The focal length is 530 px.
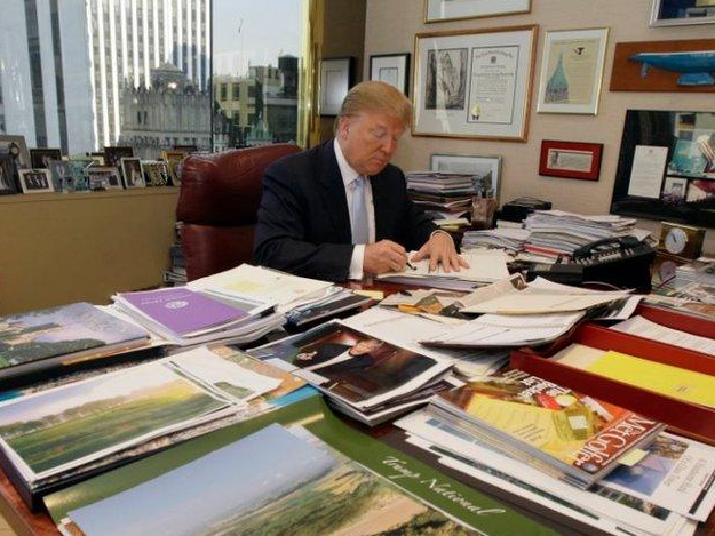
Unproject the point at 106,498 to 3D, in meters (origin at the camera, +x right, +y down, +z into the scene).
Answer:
(-0.23, 0.21, 0.51)

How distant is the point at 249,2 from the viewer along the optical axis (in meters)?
3.00

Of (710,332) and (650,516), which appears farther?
(710,332)

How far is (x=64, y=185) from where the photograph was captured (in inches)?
96.1

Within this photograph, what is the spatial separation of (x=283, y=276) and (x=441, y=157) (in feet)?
5.10

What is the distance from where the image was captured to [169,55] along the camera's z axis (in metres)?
2.97

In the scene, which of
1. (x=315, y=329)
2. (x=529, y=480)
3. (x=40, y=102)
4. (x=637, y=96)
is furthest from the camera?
(x=40, y=102)

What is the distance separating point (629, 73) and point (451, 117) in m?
0.82

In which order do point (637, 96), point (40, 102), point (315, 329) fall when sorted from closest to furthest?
point (315, 329) < point (637, 96) < point (40, 102)

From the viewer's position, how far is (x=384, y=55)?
2.69 metres

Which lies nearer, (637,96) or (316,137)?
(637,96)

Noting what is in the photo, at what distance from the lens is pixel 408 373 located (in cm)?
75

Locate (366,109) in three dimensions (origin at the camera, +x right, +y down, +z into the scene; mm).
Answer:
(32, -488, 1626)

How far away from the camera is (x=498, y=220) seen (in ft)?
7.16

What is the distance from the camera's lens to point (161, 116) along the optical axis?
2960mm

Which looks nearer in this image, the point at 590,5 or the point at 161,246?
the point at 590,5

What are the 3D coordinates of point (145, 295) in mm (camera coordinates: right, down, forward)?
(-402, 52, 1062)

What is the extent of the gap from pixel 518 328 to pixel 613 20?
165 cm

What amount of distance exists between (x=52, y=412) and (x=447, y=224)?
1.69 metres

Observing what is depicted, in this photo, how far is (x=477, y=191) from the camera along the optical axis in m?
2.30

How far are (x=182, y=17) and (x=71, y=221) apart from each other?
1.31m

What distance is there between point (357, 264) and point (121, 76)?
2071 millimetres

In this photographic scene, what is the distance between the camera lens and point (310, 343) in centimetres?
88
